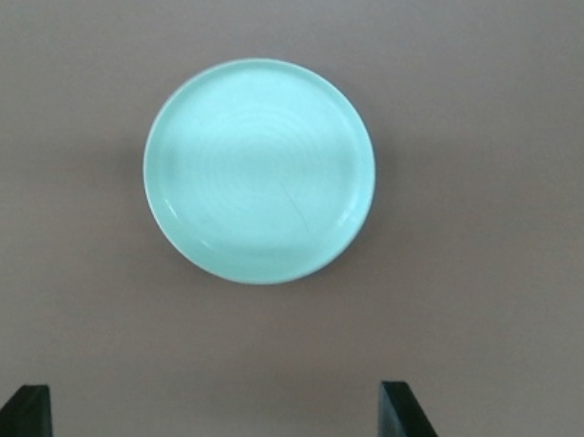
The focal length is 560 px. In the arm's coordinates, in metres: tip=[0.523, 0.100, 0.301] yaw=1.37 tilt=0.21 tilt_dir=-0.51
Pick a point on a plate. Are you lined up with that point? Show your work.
Plate: pixel (261, 153)
Going straight down, the gripper lands at: (261, 154)
Offset right in the image ~ 0.000 m
Offset up in the image ~ 0.001 m
Image right, in the arm's axes = (cos(yaw), sin(yaw)) = (cos(1.37), sin(1.37)) = (0.199, 0.980)
Image up, in the arm's axes = (-sin(yaw), cos(yaw)) = (-0.980, 0.199)
Move = offset right * image right + offset up * image up = 0.000 * (0.199, 0.980) + 0.001 * (-0.980, 0.199) = (-0.001, 0.000) m
New position = tip + move = (0.523, 0.100) + (-0.001, 0.000) = (0.522, 0.100) m
Distance to move = sqrt((-0.001)**2 + 0.000**2) = 0.001 m
Lined up (within 0.02 m)? 0.001 < 0.02, so yes
